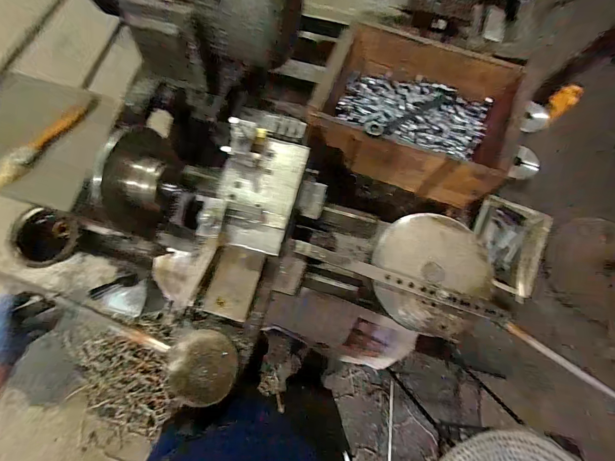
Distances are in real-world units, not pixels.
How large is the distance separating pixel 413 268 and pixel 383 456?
3.472ft

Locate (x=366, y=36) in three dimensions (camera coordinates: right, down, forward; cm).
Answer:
(12.5, -40.8, 60.8)

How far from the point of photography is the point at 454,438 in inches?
23.78

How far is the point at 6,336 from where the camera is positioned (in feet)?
1.292

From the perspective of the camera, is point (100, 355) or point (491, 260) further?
point (100, 355)

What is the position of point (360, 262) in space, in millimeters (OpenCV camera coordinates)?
(87, 53, 476)

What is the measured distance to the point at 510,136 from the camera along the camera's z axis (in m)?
0.480

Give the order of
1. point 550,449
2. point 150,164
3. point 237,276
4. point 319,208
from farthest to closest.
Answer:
1. point 550,449
2. point 319,208
3. point 237,276
4. point 150,164

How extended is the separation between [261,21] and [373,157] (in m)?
0.303

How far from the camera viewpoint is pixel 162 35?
480mm

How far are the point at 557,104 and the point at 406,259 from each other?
19.83 inches

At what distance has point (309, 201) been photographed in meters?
0.488

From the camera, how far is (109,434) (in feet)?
3.916

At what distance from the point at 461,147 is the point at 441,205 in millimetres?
123

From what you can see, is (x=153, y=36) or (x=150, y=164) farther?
(x=153, y=36)

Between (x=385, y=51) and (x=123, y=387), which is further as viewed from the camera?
(x=123, y=387)

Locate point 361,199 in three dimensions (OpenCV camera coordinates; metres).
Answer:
(0.121, -0.070, 0.650)

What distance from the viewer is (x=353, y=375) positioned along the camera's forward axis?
3.948ft

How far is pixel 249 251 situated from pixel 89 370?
1.240 metres

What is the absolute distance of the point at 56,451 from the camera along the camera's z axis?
1.144 metres

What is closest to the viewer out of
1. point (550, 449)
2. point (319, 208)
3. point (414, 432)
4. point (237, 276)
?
point (237, 276)

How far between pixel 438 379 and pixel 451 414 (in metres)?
0.118

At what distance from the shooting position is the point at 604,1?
1.910 feet
